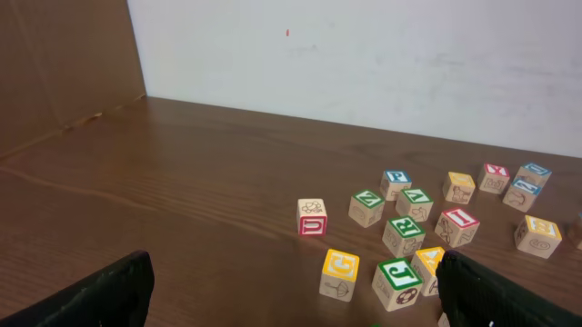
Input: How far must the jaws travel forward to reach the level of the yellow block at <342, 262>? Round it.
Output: 13 centimetres
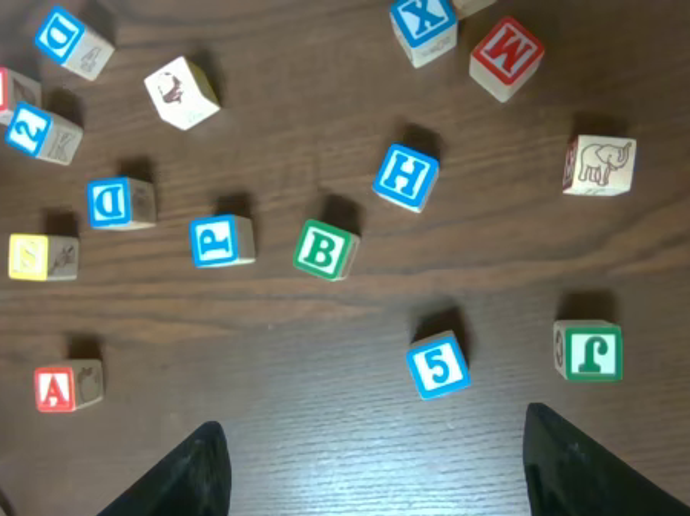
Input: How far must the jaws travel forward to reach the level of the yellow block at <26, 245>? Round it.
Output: 24 centimetres
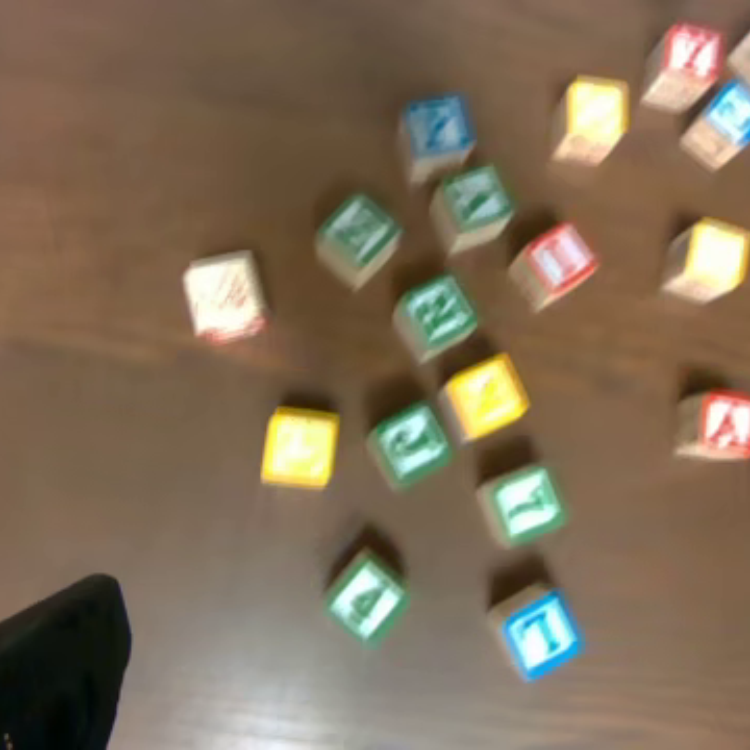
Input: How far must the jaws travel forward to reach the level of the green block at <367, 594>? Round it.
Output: 16 centimetres
